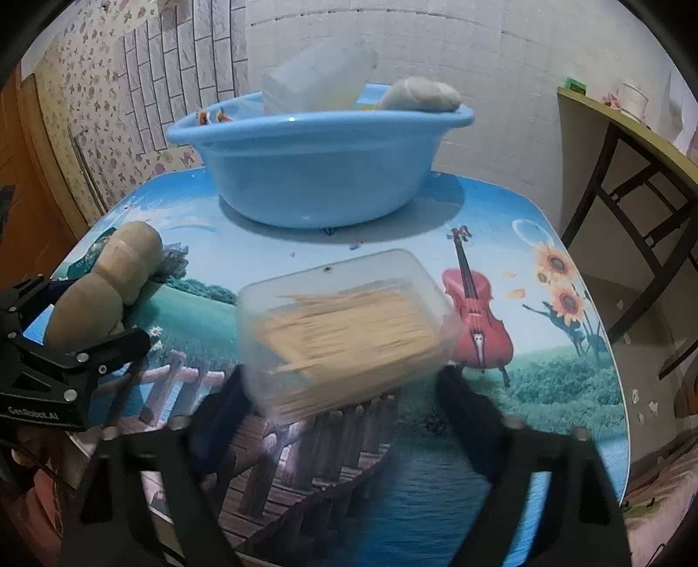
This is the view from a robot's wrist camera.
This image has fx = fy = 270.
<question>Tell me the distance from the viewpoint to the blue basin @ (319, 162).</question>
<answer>That's 13.5 cm.</answer>
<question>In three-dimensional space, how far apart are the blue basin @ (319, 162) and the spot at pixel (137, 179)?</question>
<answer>Approximately 131.4 cm.</answer>
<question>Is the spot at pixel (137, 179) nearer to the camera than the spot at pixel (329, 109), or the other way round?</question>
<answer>The spot at pixel (329, 109) is in front.</answer>
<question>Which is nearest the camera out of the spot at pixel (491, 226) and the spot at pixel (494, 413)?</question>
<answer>Closer: the spot at pixel (494, 413)</answer>
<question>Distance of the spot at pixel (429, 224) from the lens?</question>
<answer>It's 20.6 cm away.</answer>
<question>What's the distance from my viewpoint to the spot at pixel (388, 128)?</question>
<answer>The camera is 10.6 cm from the spot at pixel (388, 128).</answer>
